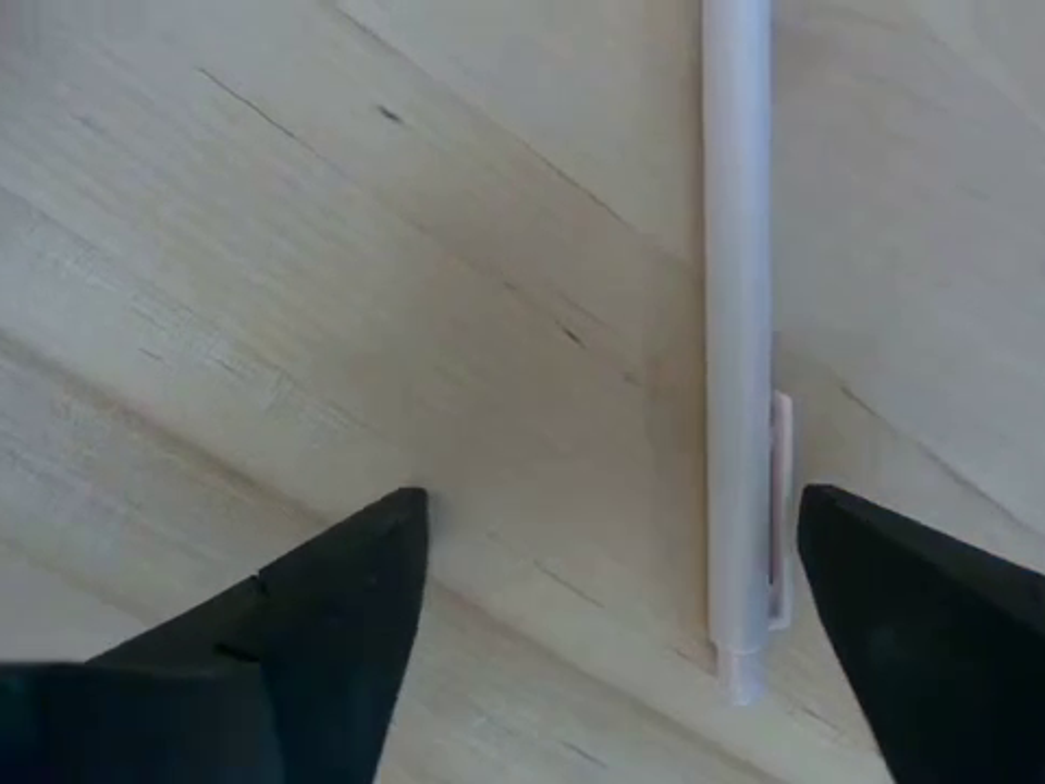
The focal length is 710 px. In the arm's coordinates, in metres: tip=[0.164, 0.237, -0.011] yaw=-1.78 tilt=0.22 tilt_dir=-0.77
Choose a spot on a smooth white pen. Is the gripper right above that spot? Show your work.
Smooth white pen: at (747, 467)
Where the gripper would land: (609, 521)
Offset right in the picture ≈ 0.020 m
Offset up in the picture ≈ 0.009 m
Picture right, in the arm's axes = (cos(yaw), sin(yaw)) = (cos(-1.78), sin(-1.78)) = (-0.208, -0.978)
Picture up, in the arm's axes = (-sin(yaw), cos(yaw)) = (0.978, -0.208)
Move = offset right × picture right + offset up × picture up = 0.020 × (-0.208, -0.978) + 0.009 × (0.978, -0.208) = (0.005, -0.021) m
New position = tip + move = (0.164, 0.237) + (0.005, -0.021) = (0.169, 0.216) m
Length of the move = √(0.005² + (-0.021)²) = 0.022 m
Lined up (within 0.02 m)? 0.022 ≥ 0.02, so no
